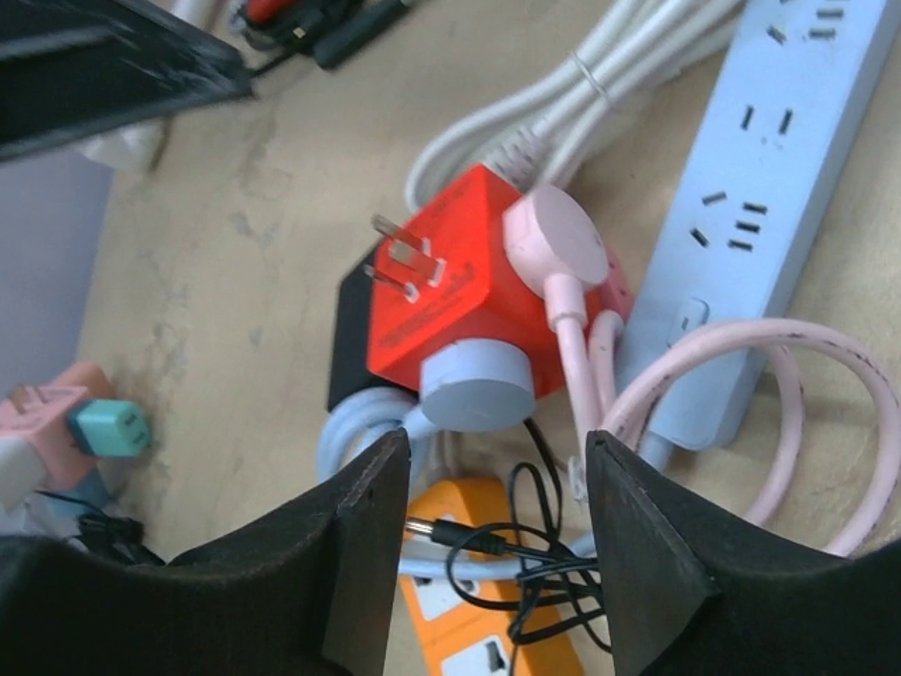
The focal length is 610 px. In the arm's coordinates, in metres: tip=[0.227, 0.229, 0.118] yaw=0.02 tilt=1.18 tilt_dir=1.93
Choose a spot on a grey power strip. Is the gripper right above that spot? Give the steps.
Grey power strip: pixel (811, 45)
Going straight down, the gripper lands at: (676, 472)
Offset right in the picture ≈ 0.070 m
Offset up in the picture ≈ 0.129 m
Picture right, in the arm's axes = (cos(yaw), sin(yaw)) = (cos(0.02), sin(0.02)) = (1.000, 0.020)
Picture up, in the arm's axes = (-sin(yaw), cos(yaw)) = (-0.020, 1.000)
Move = offset right × picture right + offset up × picture up = 0.070 × (1.000, 0.020) + 0.129 × (-0.020, 1.000) = (0.067, 0.130) m
Goal = tip + move = (0.227, 0.229) + (0.067, 0.130) = (0.294, 0.359) m
Distance to move = √(0.067² + 0.130²) = 0.146 m
Lined up (within 0.02 m)? 0.146 ≥ 0.02, so no
